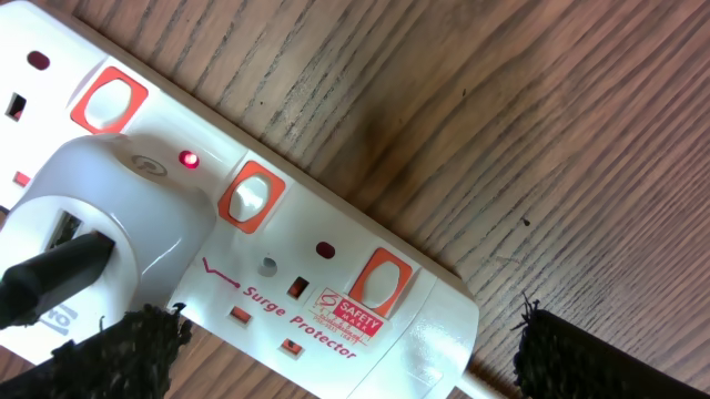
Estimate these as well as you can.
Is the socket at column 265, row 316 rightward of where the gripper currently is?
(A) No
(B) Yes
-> A
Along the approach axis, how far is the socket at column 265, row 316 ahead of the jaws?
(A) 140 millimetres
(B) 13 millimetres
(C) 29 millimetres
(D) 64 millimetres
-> C
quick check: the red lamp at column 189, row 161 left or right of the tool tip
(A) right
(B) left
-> B
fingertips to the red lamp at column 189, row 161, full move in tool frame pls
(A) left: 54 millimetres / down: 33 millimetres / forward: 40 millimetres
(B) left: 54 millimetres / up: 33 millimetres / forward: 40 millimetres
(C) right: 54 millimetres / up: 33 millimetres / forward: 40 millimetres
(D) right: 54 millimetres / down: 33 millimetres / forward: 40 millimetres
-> B
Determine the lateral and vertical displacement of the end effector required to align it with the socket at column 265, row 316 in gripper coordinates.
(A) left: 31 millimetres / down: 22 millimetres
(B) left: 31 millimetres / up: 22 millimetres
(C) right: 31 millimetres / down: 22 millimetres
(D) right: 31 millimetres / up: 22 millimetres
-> A
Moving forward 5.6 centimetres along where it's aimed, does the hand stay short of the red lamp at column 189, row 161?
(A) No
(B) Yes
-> A
